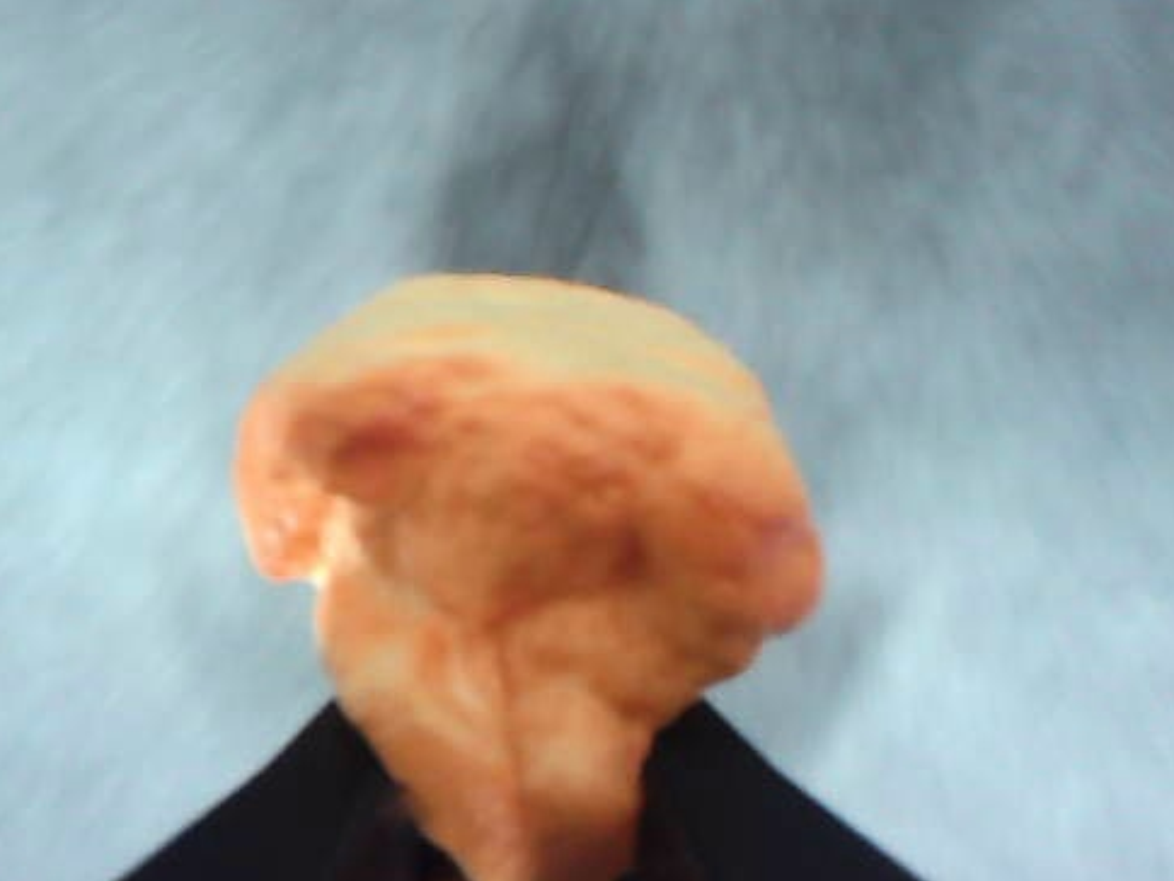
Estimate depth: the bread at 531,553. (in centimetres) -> 8.2 cm, roughly.
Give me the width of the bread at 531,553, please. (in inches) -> roughly 1.7 in
